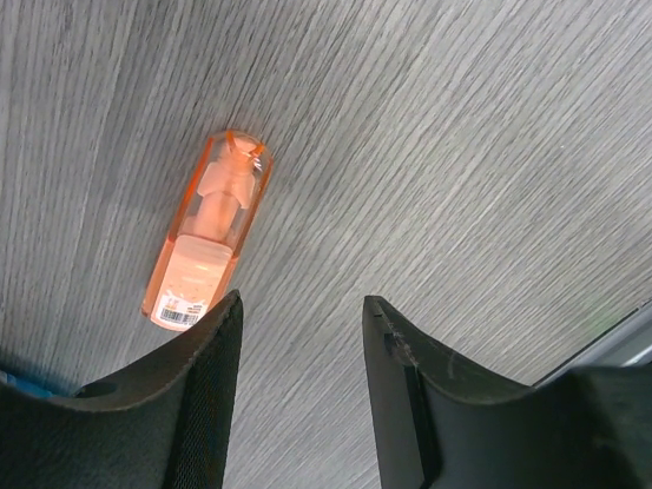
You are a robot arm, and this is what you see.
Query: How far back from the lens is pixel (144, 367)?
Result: 8.6 cm
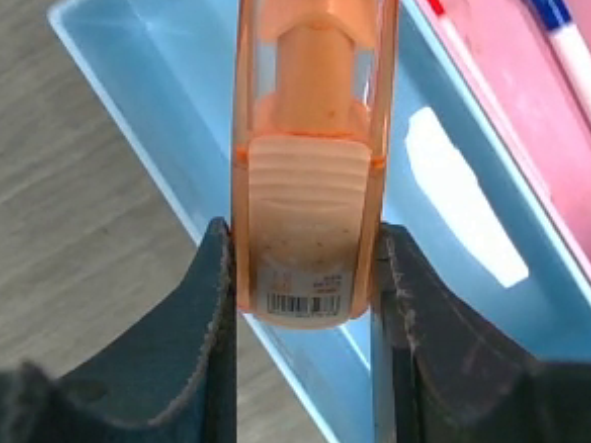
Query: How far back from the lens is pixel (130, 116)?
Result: 19.2 cm
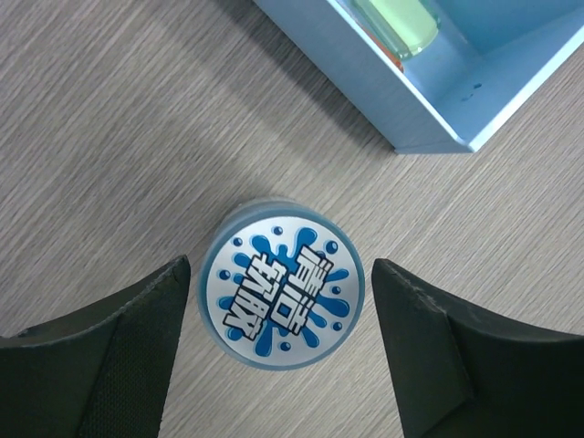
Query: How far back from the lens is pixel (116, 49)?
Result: 18.1 cm
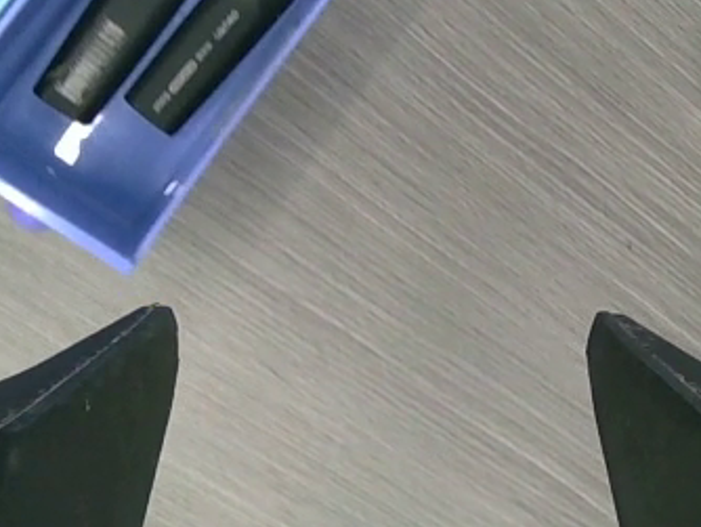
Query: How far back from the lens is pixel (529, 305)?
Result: 36.9 cm
